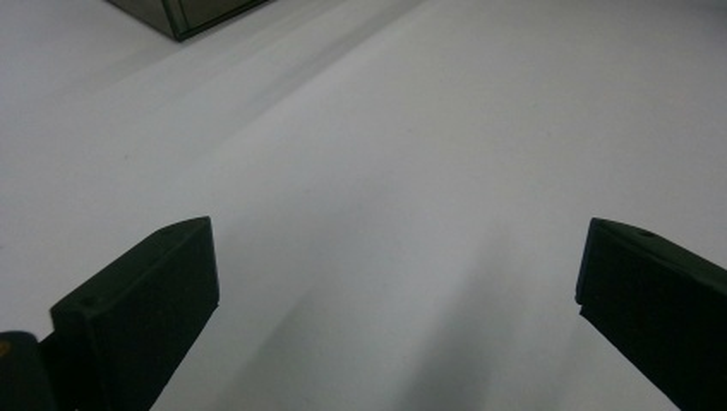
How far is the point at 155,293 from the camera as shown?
6.1 cm

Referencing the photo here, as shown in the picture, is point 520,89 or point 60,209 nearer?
point 60,209

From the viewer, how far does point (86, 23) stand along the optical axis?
21.0 centimetres

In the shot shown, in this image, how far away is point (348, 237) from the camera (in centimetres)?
14.3

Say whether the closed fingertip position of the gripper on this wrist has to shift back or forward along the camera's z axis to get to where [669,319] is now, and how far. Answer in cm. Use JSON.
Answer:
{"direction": "back", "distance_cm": 4.8}

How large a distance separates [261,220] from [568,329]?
118 millimetres

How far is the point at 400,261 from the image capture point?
139mm

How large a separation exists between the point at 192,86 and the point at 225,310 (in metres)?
0.121

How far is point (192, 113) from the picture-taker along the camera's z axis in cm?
17.5

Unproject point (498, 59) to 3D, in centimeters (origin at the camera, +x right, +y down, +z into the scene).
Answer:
(8.0, -8.7, 22.0)

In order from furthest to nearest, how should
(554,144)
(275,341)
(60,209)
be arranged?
(554,144)
(60,209)
(275,341)

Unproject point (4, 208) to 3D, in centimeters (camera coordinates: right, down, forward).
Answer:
(-13.5, 0.1, 13.9)

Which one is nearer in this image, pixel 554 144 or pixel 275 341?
pixel 275 341

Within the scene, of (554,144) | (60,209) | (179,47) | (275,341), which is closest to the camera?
(275,341)

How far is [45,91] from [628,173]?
27.9cm

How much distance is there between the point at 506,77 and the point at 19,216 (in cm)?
23.4

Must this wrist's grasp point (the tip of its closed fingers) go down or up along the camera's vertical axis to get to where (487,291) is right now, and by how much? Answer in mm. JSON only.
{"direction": "down", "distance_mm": 24}

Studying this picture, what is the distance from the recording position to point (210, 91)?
18.5 centimetres

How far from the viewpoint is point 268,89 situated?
0.189 meters

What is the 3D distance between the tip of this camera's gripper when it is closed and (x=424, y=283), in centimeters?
3.2

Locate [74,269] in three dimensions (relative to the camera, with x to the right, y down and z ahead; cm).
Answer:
(-10.0, 2.2, 12.7)

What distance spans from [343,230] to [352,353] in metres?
0.046

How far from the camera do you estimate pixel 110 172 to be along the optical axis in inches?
5.99

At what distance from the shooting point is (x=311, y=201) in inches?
5.95

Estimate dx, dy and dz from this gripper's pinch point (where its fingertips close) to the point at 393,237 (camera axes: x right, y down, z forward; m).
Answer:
(0.002, 0.005, 0.031)

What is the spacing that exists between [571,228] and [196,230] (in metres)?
0.143

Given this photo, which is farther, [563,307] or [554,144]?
[554,144]
